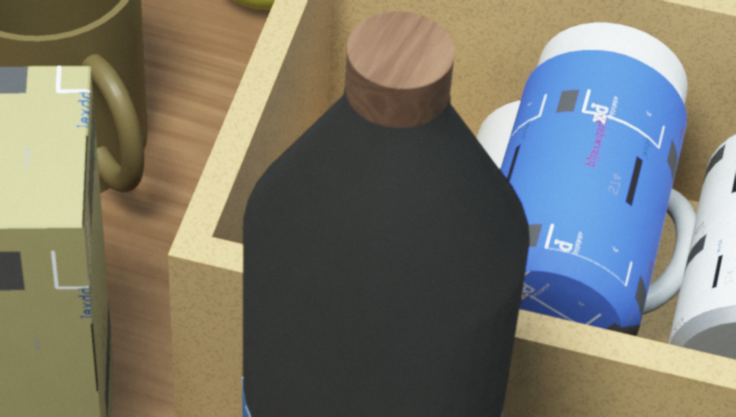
How wide is the jar where the fingers would close on it, in millimetres? No need to be exact.
66
How far from the camera would you say the jar is, in millimetres? No need to be exact.
807
How far do you reckon the jar near 596,171 is from the bottle near 383,248, in millimetres? No need to be exact.
207
